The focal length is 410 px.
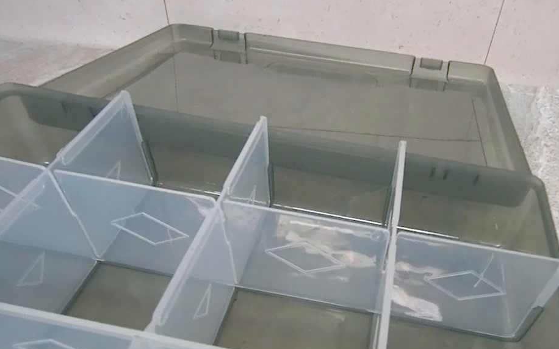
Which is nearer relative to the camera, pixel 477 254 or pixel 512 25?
pixel 477 254

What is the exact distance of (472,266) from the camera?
0.521ft

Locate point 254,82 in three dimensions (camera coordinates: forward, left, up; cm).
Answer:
(38.1, 1.8, 6.9)

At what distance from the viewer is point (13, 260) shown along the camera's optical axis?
0.177 meters

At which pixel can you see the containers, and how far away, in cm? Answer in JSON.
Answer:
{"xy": [303, 325], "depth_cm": 19.4}

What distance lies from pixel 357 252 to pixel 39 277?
0.447 ft

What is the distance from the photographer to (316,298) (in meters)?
0.203

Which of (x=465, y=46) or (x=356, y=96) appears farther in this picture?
(x=465, y=46)

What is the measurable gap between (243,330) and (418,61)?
0.300 m

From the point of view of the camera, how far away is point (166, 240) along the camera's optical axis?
0.201 meters

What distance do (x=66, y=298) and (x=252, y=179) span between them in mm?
102

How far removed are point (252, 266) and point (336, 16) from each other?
283mm

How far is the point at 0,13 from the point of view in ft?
1.508

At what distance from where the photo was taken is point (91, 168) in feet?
0.705

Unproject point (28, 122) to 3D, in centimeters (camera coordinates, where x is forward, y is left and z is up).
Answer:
(26.9, 13.7, 2.3)

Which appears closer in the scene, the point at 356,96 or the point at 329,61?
the point at 356,96

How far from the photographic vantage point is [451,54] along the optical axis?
406 millimetres

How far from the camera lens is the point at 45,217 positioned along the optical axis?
0.192m
